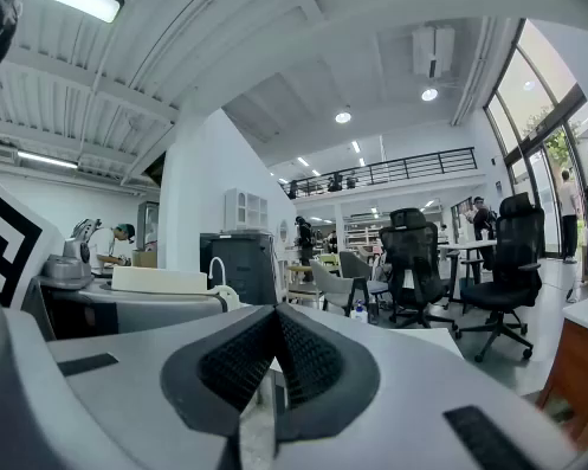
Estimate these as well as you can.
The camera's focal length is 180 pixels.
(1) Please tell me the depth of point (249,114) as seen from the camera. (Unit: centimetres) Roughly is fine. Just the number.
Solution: 562
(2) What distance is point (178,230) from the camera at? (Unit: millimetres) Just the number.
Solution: 1406
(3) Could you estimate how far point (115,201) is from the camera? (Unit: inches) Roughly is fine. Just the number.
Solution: 121
